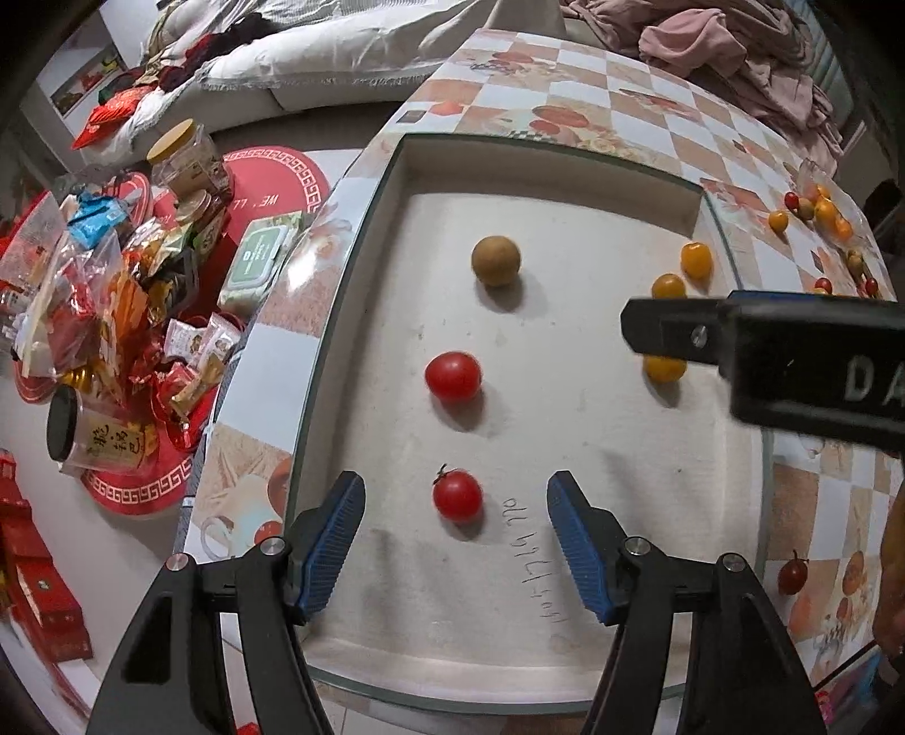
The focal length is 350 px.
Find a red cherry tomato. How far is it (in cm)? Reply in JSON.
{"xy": [453, 374], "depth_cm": 14.3}
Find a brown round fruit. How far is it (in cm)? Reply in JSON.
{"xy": [495, 256], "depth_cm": 15.8}
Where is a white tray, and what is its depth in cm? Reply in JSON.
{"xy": [438, 616], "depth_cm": 13.0}
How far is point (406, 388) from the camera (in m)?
0.163
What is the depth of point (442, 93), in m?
0.255
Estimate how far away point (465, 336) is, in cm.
16.9
